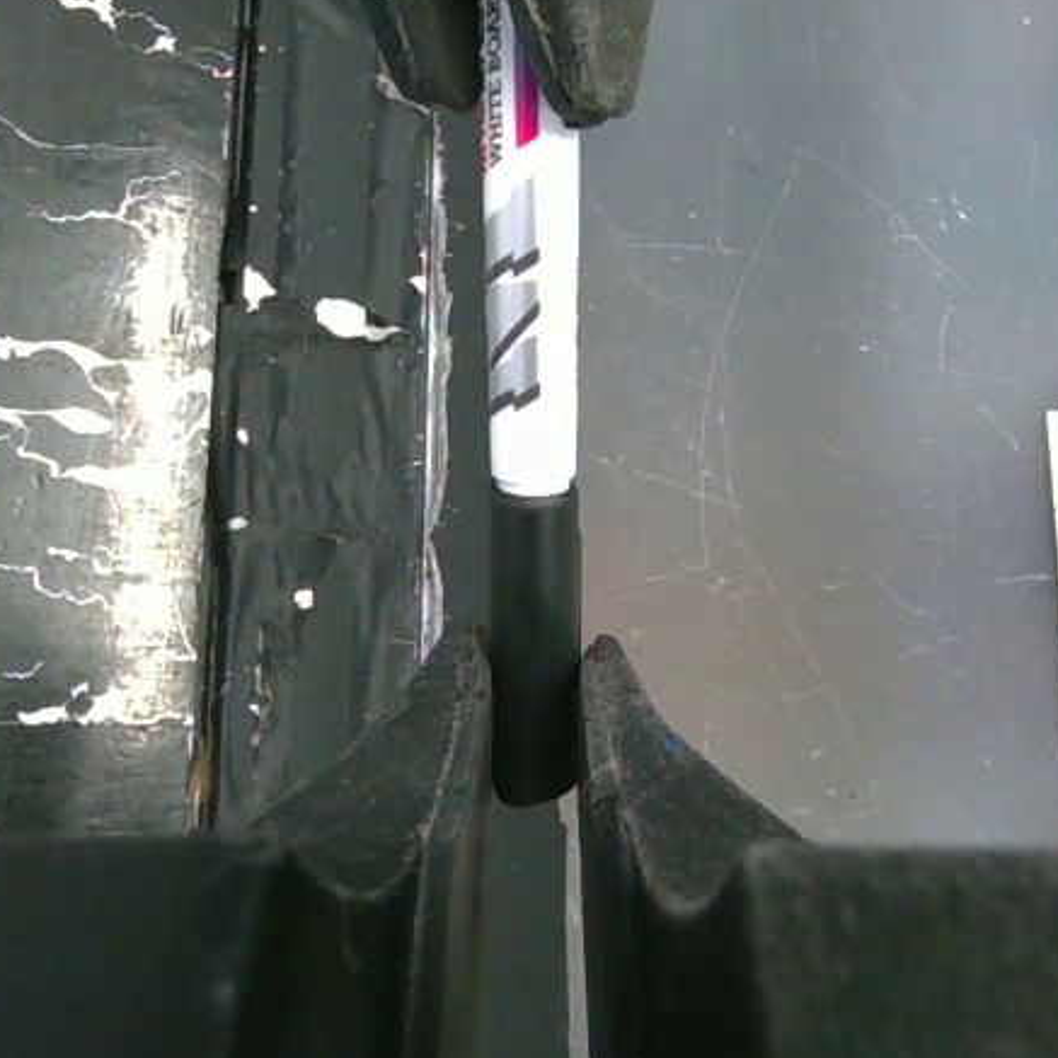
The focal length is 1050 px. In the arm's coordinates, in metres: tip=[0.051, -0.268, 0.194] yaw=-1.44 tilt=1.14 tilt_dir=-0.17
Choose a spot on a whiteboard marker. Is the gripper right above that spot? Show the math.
Whiteboard marker: pixel (533, 340)
Where the gripper would land: (197, 671)
Gap right in the picture: about -0.023 m, after correcting for the viewing angle (in raw pixels, the point is right of the landing spot)
Gap up in the picture: about 0.030 m
Picture right, in the arm's axes = (cos(yaw), sin(yaw)) = (cos(-1.44), sin(-1.44)) = (0.130, -0.991)
Picture up, in the arm's axes = (-sin(yaw), cos(yaw)) = (0.991, 0.130)
Move = gap right * picture right + gap up * picture up = -0.023 * (0.130, -0.991) + 0.030 * (0.991, 0.130) = (0.027, 0.027) m
Goal = tip + move = (0.051, -0.268) + (0.027, 0.027) = (0.078, -0.241) m
Distance to move = sqrt(0.027^2 + 0.027^2) = 0.038 m
Lined up (within 0.02 m)? 0.038 >= 0.02, so no
